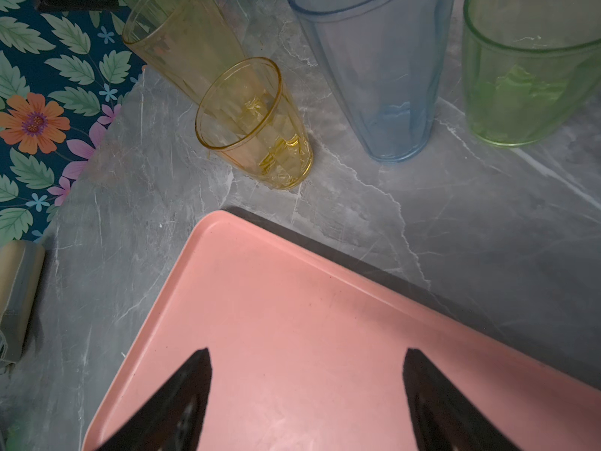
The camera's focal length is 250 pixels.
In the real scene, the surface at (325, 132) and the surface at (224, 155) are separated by 4.7 inches, point to point.
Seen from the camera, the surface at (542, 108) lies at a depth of 5.7 inches.
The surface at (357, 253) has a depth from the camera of 8.5 inches.
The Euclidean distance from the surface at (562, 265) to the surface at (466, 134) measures 4.3 inches.
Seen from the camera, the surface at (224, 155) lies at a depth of 7.8 inches.
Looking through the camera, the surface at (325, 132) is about 10.6 inches away.
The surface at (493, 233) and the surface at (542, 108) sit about 3.1 inches from each other.
